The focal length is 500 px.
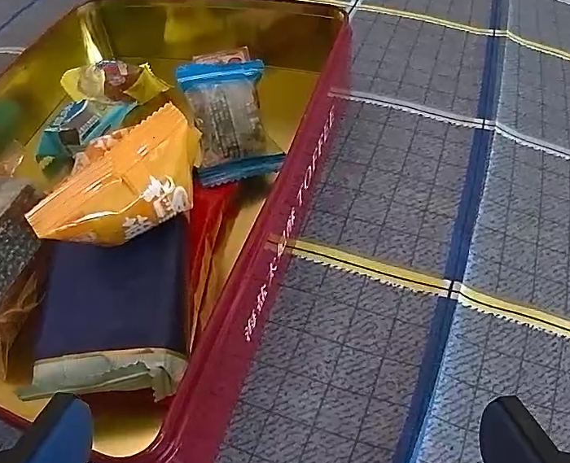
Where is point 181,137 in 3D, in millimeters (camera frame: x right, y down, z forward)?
(-37, -34, 176)

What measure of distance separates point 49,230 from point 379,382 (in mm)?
125

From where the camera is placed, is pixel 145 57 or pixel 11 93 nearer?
pixel 11 93

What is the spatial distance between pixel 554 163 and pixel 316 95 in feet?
0.45

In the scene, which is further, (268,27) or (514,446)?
(268,27)

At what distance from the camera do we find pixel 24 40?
1.179 feet

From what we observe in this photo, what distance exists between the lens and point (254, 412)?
0.17 metres

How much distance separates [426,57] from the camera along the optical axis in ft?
0.97

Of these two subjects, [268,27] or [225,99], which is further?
[268,27]

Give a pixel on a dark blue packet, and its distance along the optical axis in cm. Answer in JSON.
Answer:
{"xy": [111, 302], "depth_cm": 16.5}

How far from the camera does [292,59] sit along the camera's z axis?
279 millimetres

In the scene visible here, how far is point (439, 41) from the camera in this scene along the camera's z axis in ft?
1.01

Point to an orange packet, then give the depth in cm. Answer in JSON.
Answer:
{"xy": [119, 193], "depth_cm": 15.9}

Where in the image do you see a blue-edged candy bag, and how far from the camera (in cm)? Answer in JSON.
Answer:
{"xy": [230, 121], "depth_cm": 21.8}

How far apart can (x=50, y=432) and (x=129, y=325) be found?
76 mm

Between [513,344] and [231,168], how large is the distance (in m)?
0.14

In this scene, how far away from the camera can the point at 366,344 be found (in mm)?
184

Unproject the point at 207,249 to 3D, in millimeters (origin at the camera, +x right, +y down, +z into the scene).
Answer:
(-32, 7, 202)

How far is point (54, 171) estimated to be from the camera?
0.25 metres

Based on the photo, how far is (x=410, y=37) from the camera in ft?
1.02
